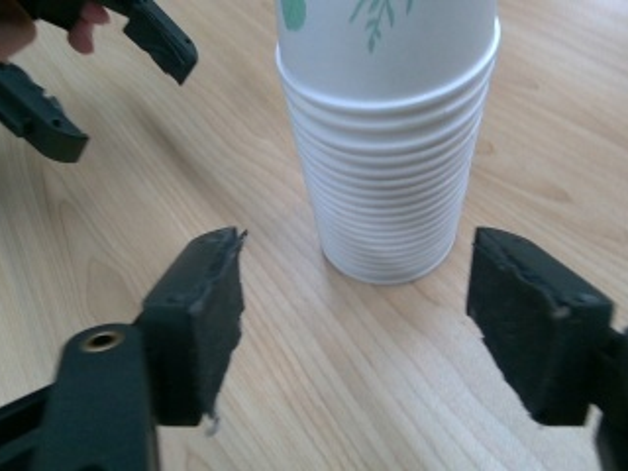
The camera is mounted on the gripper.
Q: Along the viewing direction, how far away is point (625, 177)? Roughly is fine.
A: About 23 centimeters.
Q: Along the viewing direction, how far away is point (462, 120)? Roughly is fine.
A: About 14 centimeters.
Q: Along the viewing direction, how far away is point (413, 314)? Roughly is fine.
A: About 20 centimeters.
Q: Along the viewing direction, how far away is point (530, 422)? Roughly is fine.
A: About 17 centimeters.
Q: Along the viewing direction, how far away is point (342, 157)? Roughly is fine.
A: About 14 centimeters.
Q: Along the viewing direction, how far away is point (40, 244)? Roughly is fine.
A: About 26 centimeters.
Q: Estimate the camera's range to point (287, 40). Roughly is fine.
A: About 13 centimeters.
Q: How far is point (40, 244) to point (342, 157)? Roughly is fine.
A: About 22 centimeters.
